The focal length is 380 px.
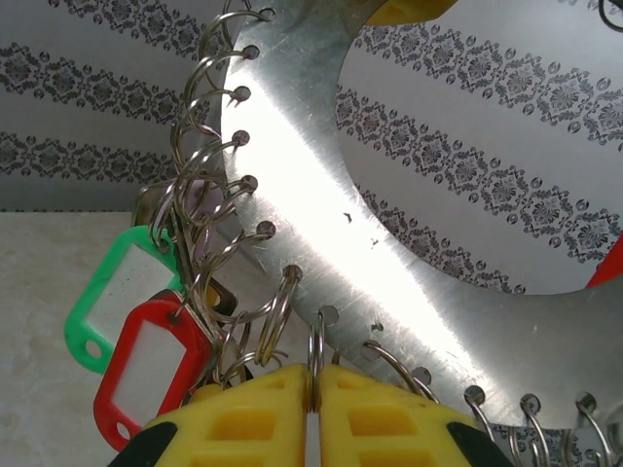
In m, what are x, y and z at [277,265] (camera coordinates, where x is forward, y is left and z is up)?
(0.096, 0.008, -0.007)

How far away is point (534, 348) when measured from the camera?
7.9 cm

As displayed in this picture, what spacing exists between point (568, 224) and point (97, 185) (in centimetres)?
79.0

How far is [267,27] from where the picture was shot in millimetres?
96

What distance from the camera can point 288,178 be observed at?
0.095 metres

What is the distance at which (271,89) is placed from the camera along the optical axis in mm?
95

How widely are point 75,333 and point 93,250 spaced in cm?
56.0

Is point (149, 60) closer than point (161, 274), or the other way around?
point (161, 274)

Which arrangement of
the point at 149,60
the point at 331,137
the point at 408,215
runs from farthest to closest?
the point at 149,60 → the point at 408,215 → the point at 331,137

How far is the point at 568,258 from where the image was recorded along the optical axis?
49.4 cm

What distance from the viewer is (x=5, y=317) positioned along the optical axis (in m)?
0.420

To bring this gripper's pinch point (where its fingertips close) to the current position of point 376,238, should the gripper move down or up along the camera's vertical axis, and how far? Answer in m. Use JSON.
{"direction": "up", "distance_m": 0.035}

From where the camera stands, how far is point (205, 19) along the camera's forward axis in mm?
707

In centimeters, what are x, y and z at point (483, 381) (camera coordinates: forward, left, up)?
(8.0, -3.6, -3.1)

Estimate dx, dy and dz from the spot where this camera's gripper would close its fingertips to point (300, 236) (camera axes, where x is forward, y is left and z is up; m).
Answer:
(0.001, 0.003, 0.035)

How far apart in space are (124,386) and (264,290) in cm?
60.7

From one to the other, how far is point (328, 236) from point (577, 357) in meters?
0.059

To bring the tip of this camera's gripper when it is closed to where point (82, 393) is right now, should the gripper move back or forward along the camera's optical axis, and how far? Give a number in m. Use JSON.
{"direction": "forward", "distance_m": 0.288}

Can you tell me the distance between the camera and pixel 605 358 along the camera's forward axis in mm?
80

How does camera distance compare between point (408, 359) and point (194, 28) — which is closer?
point (408, 359)

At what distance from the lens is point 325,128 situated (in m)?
0.093

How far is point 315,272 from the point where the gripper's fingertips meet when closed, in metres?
0.027

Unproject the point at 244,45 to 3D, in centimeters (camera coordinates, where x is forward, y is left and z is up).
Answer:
(9.6, 1.7, 4.8)

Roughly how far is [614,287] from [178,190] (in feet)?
0.331

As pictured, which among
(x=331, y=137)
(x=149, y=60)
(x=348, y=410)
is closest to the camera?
(x=348, y=410)

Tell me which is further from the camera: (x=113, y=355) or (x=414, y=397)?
(x=113, y=355)
